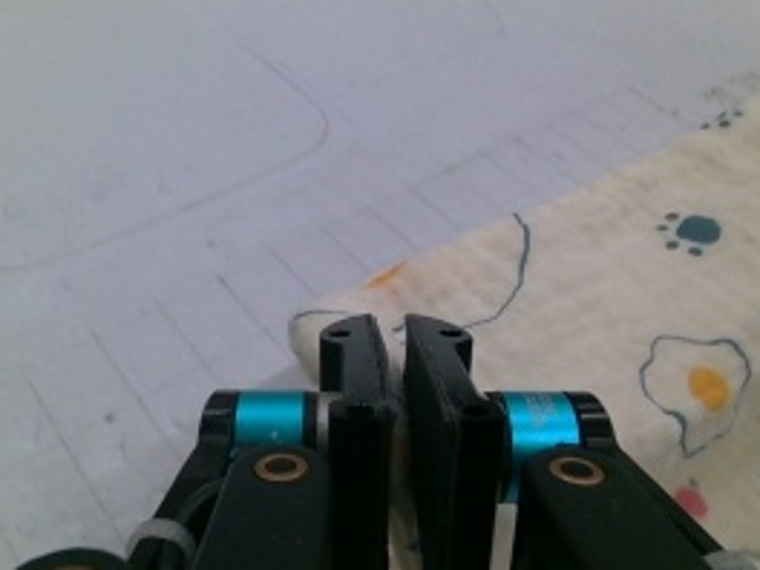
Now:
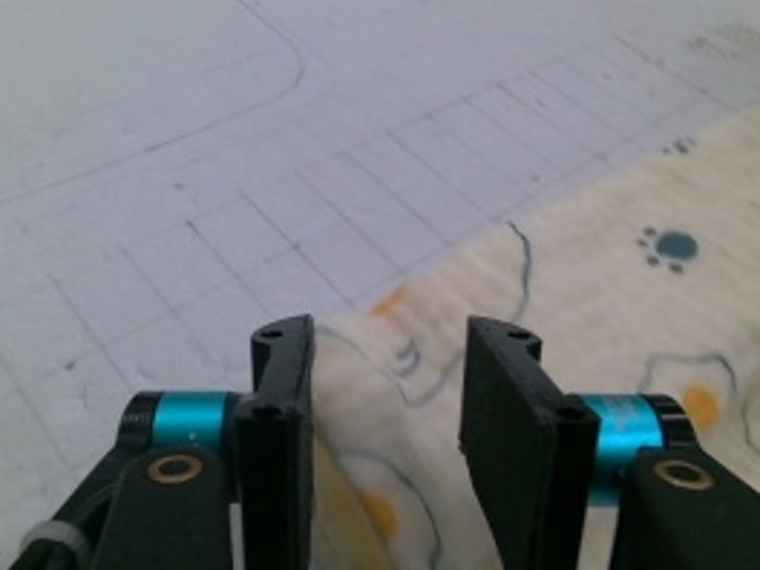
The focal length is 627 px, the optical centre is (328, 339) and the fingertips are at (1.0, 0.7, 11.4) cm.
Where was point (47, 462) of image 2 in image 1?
[88, 510]
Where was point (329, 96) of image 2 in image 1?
[353, 154]
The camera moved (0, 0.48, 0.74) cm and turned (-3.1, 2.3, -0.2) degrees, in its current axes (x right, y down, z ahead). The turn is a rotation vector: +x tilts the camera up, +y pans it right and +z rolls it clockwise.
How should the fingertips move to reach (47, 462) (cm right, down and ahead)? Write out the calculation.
Same point in image 1: (88, 510)
Lens distortion: small
Without the rotation = (88, 510) rotated by (3.1, -2.3, 0.2) degrees = (62, 476)
Disparity in x = 62 − 47 = 15 px
Pixels from centre = 62 − 328 = -266 px
Depth = (focal length × move right − pixels from centre × move ahead) ÷ disparity = (627 × 0 − (-266) × 0.74) ÷ 15 = (0 − (-196.84)) ÷ 15 = 196.84 ÷ 15 = 13.1 cm
Right of the camera = (x − centre x) × depth ÷ focal length = (47 − 328) × 13.1 ÷ 627 = -5.9 cm
Down from the camera = (y − centre y) × depth ÷ focal length = (462 − 339) × 13.1 ÷ 627 = 2.6 cm
Offset = (right, down, depth) − fingertips = (-5.9, 2.6, 13.1) − (1.0, 0.7, 11.4) = (-6.9, 1.9, 1.7) cm
Between the fingers? no
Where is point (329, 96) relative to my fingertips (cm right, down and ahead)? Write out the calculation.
Same point in image 1: (353, 154)
Lens distortion: small
Without the rotation = (353, 154) rotated by (3.1, -2.3, 0.2) degrees = (329, 117)
Disparity in y = 117 − 96 = 21 px
Pixels from centre = 117 − 339 = -222 px
Depth = (focal length × move down − pixels from centre × move ahead) ÷ disparity = (627 × 0.48 − (-222) × 0.74) ÷ 21 = (300.96 − (-164.28)) ÷ 21 = 465.24 ÷ 21 = 22.2 cm
Right of the camera = (x − centre x) × depth ÷ focal length = (329 − 328) × 22.2 ÷ 627 = 0.0 cm
Down from the camera = (y − centre y) × depth ÷ focal length = (96 − 339) × 22.2 ÷ 627 = -8.6 cm
Offset = (right, down, depth) − fingertips = (0.0, -8.6, 22.2) − (1.0, 0.7, 11.4) = (-1.0, -9.3, 10.8) cm
Between the fingers? no
